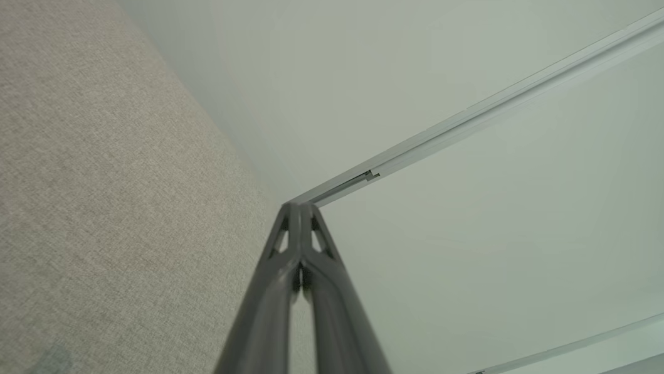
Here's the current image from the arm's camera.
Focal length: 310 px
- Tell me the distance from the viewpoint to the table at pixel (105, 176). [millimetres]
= 191
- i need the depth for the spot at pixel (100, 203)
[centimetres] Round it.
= 18
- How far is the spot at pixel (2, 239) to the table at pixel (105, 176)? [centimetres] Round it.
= 7
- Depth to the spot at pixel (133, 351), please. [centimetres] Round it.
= 17
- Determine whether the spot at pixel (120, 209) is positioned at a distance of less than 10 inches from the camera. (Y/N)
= Y.
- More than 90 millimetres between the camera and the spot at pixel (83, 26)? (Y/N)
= Y.
